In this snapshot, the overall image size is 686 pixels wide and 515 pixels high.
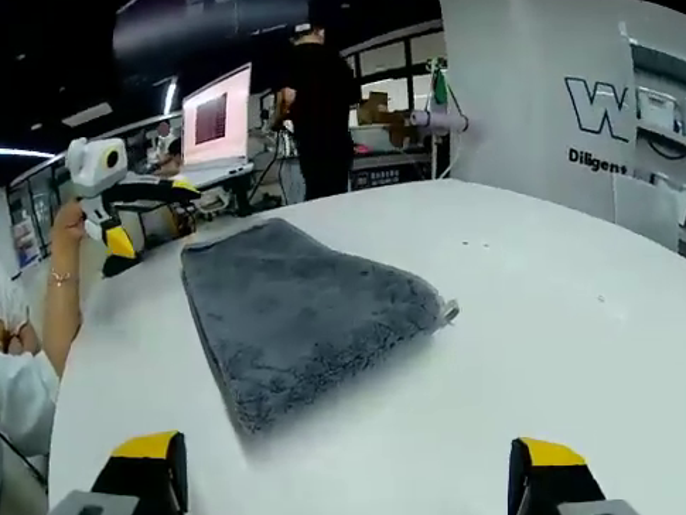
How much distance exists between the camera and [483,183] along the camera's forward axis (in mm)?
2372

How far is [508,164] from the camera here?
7.066 feet

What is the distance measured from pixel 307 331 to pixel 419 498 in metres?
0.14

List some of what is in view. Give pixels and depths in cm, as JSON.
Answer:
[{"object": "white round table", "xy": [574, 357], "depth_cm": 20.0}]

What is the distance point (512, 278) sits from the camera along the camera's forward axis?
34.1 cm

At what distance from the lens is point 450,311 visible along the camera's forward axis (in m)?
0.28

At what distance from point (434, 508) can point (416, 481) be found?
0.02 m

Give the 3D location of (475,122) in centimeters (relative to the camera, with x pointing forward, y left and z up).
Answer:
(222.5, -113.3, 121.6)

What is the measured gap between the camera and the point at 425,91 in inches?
125.51

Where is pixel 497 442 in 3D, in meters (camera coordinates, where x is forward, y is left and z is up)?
(0.146, -0.101, -0.116)

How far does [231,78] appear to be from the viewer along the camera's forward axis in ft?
1.88

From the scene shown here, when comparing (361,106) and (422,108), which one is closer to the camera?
(361,106)

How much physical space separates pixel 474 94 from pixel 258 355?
8.996 ft

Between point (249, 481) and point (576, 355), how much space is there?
28.8cm

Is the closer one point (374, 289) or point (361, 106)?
point (374, 289)

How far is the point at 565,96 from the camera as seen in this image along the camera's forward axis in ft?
5.28

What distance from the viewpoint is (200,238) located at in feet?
1.98

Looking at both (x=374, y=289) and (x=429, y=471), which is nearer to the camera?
(x=429, y=471)
